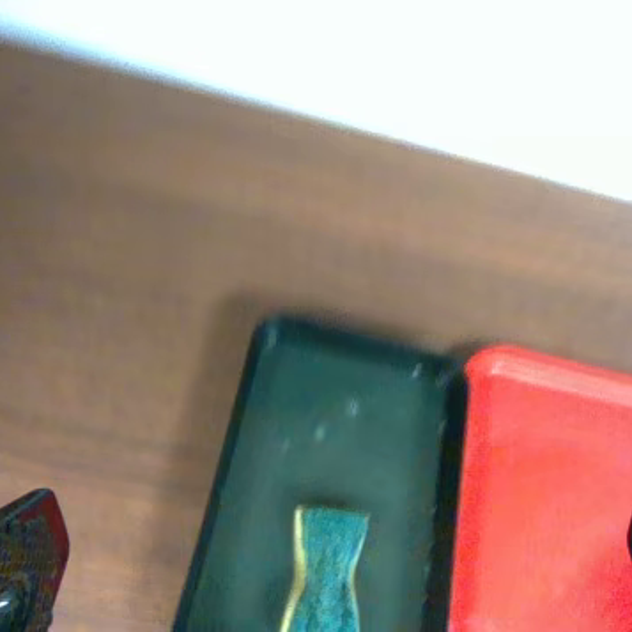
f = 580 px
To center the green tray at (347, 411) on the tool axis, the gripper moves 0.5 cm to the left and 22.0 cm down.
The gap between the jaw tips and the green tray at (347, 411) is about 40.2 cm.
